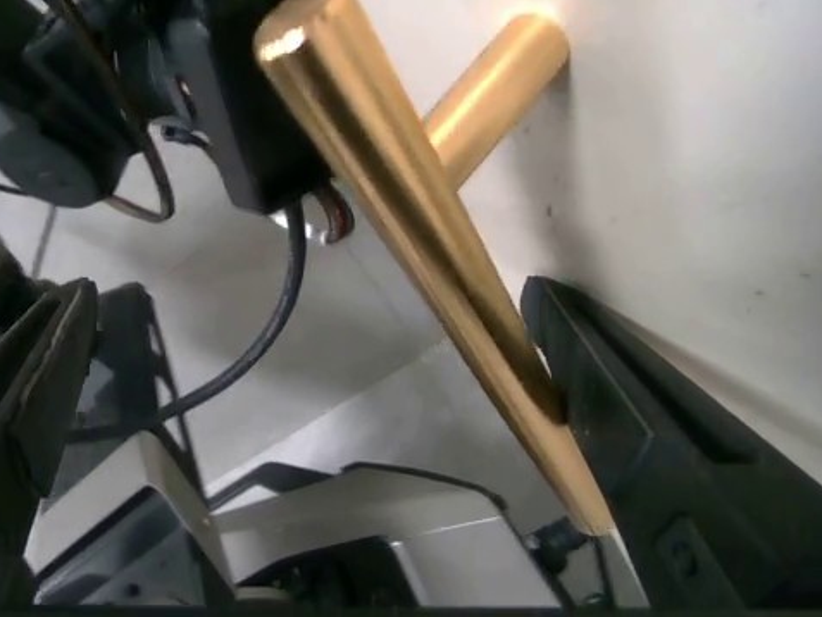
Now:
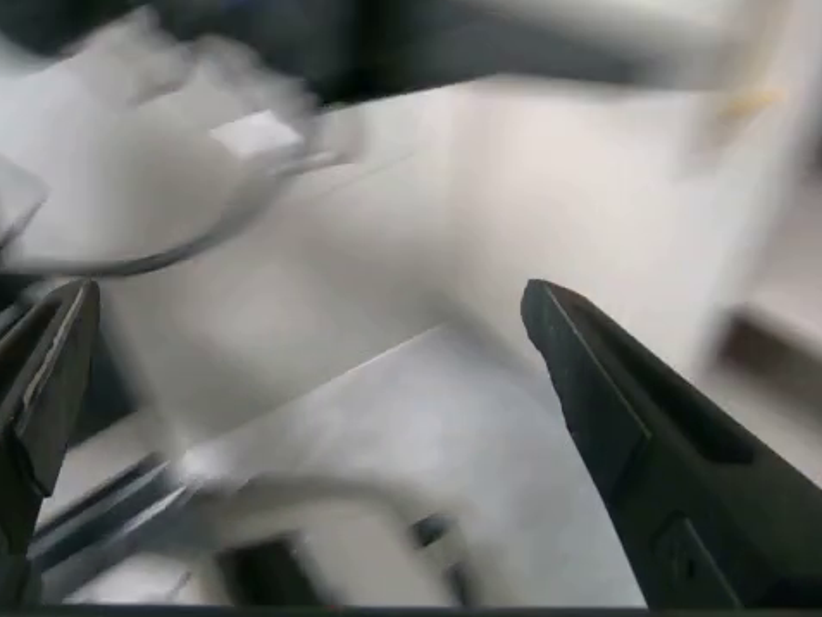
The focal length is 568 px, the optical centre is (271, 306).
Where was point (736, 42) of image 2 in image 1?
out of view
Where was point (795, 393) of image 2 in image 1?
out of view
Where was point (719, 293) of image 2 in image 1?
out of view
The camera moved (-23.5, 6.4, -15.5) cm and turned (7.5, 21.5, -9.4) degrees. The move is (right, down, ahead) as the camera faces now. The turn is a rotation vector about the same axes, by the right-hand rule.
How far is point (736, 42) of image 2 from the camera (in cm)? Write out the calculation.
Same point in image 1: out of view, so can't triangulate
Depth by eye ≈ 41.0 cm
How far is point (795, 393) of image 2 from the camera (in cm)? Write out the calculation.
Same point in image 1: out of view, so can't triangulate
Depth by eye ≈ 69.6 cm
